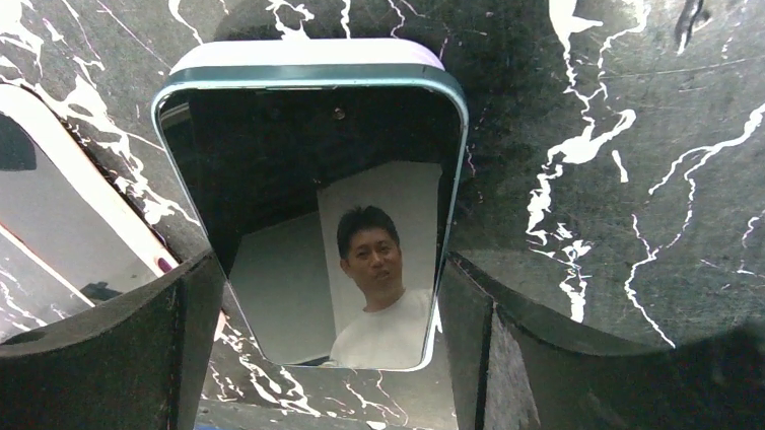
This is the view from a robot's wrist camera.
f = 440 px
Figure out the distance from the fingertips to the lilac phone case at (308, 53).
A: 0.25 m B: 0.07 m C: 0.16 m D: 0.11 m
B
